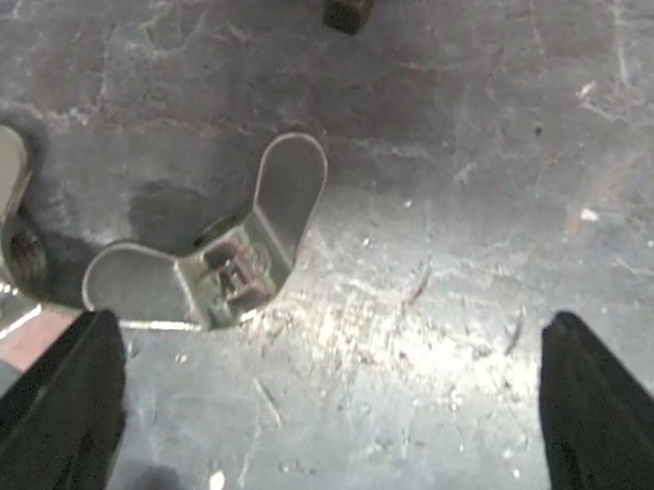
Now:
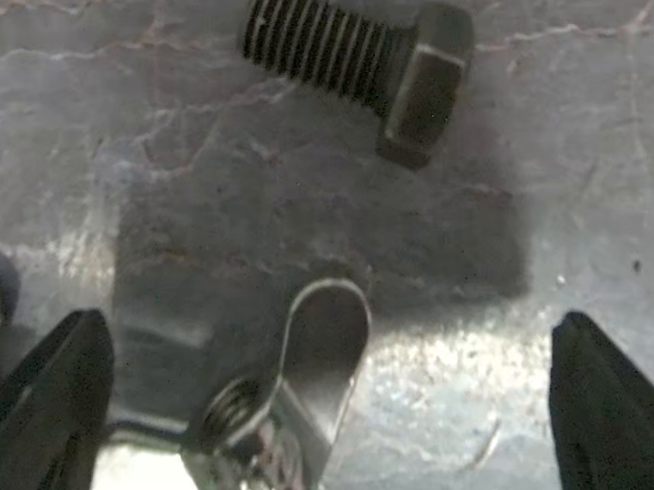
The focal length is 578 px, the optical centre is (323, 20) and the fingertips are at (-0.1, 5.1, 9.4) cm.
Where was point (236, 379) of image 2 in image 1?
[217, 219]
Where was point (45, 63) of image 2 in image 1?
out of view
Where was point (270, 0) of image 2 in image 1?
out of view
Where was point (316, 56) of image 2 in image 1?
out of view
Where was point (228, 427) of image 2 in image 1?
[209, 240]
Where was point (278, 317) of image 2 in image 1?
[251, 169]
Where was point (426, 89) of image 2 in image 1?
out of view
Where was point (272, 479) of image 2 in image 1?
[245, 275]
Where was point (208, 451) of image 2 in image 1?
[194, 260]
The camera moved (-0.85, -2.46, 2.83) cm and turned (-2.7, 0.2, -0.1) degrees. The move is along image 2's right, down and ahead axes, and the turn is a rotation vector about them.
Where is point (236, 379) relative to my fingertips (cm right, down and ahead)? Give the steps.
Match in image 1: (217, 219)
Lens distortion: small
Without the rotation = (217, 219) rotated by (2.7, -0.2, 0.1) degrees = (216, 189)
Parallax in y = 189 - 379 = -190 px
Pixels from centre = 189 - 20 = 169 px
Depth = (focal length × move down - pixels from centre × move ahead) / parallax = (578 × (-2.46) - 169 × 2.83) / (-190) = (-1421.88 - 478.27) / (-190) = -1900.15 / (-190) = 10.0 cm
Right of the camera ≈ -1.5 cm
Down from the camera ≈ 5.8 cm
From the fingertips = (right, down, depth) - fingertips = (-1.5, 5.8, 10.0) - (-0.1, 5.1, 9.4) = (-1.4, 0.7, 0.6) cm
Is that point where the fingertips would close? yes
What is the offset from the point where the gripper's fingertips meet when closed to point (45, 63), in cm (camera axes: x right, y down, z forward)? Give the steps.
Match in image 1: out of view, so can't triangulate
Depth ≈ 9.9 cm
Right of the camera = (x - centre x) × depth / focal length = (45 - 323) × 9.9 / 578 = -4.8 cm
Down from the camera = (y - centre y) × depth / focal length = (63 - 20) × 9.9 / 578 = 0.7 cm
From the fingertips = (right, down, depth) - fingertips = (-4.8, 0.7, 9.9) - (-0.1, 5.1, 9.4) = (-4.7, -4.4, 0.5) cm
Is that point where the fingertips would close? no
